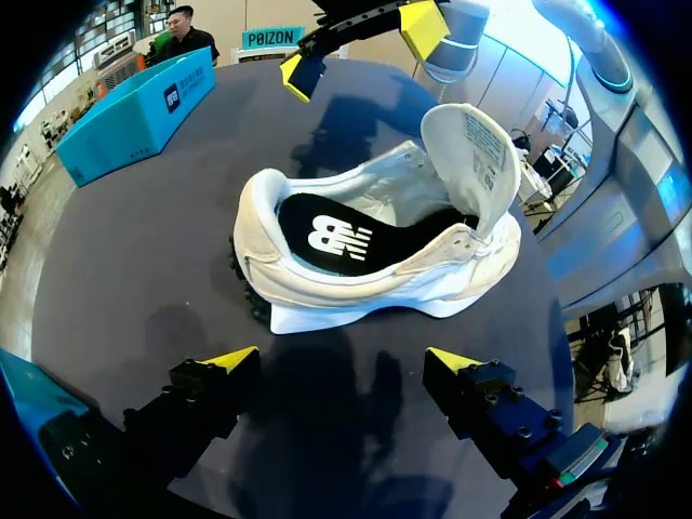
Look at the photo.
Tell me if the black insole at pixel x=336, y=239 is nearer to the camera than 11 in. Yep.
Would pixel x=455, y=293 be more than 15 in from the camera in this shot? Nope.
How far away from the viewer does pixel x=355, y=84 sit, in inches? 18 in.
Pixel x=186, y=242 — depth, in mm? 206 mm.
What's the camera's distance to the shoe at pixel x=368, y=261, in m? 0.15 m.
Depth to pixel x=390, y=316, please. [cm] 20 cm.
